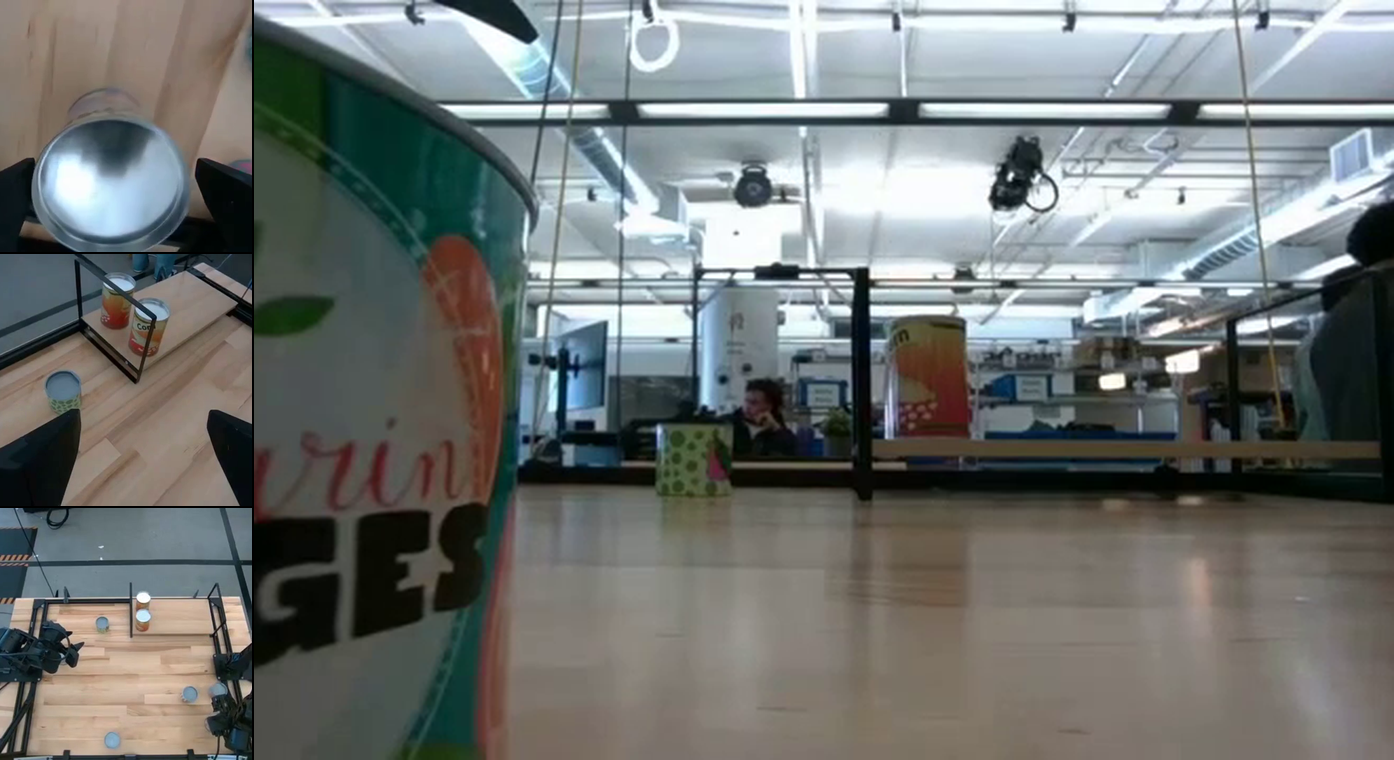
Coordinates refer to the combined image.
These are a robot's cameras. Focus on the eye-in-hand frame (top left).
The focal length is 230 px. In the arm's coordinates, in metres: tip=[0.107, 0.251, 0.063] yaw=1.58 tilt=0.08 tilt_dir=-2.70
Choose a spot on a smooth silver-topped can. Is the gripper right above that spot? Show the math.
Smooth silver-topped can: pixel (109, 183)
Spot straight below the gripper: (119, 166)
Gap right in the picture: about -0.005 m
Gap up in the picture: about -0.004 m
Picture right, in the arm's axes = (cos(yaw), sin(yaw)) = (cos(1.58), sin(1.58)) = (-0.009, 1.000)
Picture up, in the arm's axes = (-sin(yaw), cos(yaw)) = (-1.000, -0.009)
Move = gap right * picture right + gap up * picture up = -0.005 * (-0.009, 1.000) + (-0.004) * (-1.000, -0.009) = (0.004, -0.005) m
New position = tip + move = (0.107, 0.251) + (0.004, -0.005) = (0.111, 0.246) m
Distance to move = sqrt(0.004^2 + (-0.005)^2) = 0.006 m
Lined up (within 0.02 m)? 0.006 < 0.02, so yes
